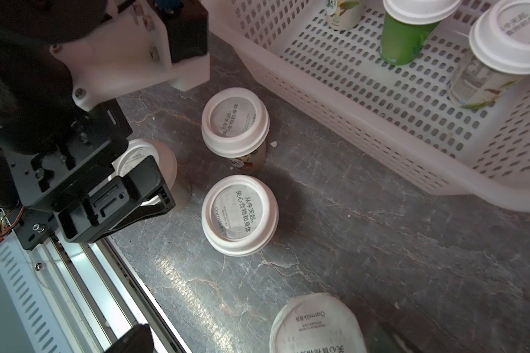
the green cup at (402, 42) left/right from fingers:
right 163 mm
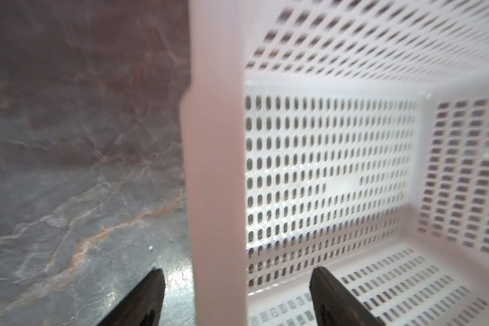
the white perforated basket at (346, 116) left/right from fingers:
right 111 mm
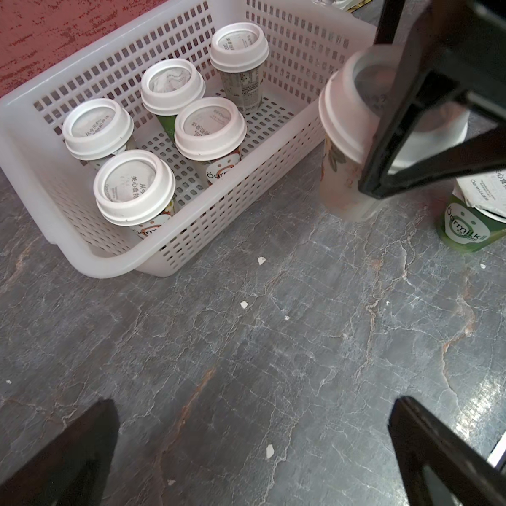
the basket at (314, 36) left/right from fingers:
right 70 mm
